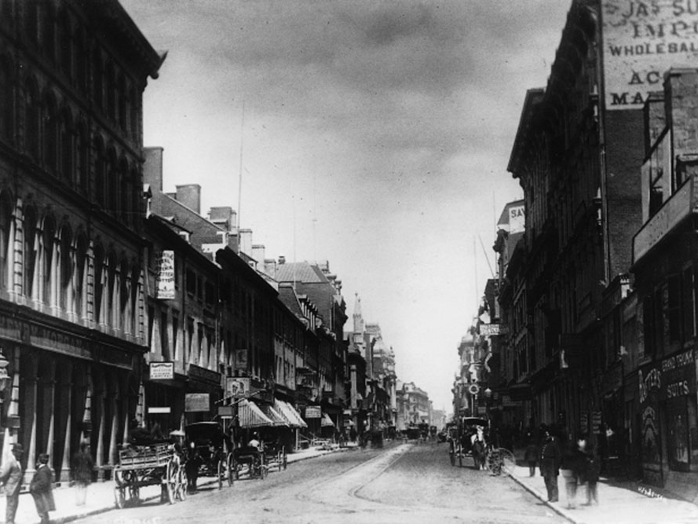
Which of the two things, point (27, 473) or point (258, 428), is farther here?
point (258, 428)

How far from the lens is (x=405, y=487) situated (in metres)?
31.0

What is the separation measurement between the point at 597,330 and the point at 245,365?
26009 millimetres

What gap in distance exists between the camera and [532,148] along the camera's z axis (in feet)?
195

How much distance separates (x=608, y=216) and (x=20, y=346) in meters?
19.4

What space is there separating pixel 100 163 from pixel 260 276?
94.6ft

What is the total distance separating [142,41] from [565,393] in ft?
79.2

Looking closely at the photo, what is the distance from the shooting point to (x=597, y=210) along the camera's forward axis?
3760 centimetres

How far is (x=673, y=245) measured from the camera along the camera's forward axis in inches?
996

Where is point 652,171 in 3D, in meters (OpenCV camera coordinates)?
(8.59, -2.56, 30.48)

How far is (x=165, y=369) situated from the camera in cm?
4062

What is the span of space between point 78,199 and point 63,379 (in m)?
5.84

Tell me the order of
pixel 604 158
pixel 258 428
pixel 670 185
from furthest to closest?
pixel 258 428
pixel 604 158
pixel 670 185

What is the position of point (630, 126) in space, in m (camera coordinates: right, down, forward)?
(9.54, -4.60, 36.42)

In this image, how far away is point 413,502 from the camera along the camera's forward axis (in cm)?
2481

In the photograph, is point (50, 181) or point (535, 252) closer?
point (50, 181)

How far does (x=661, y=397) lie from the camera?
2748cm

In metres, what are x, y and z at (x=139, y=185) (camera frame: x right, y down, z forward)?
(-8.36, -3.07, 42.90)

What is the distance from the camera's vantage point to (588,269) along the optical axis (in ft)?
135

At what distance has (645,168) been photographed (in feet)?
103

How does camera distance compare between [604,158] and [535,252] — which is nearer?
[604,158]

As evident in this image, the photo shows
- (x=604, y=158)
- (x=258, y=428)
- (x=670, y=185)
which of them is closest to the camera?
(x=670, y=185)

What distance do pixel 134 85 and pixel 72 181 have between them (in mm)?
8909
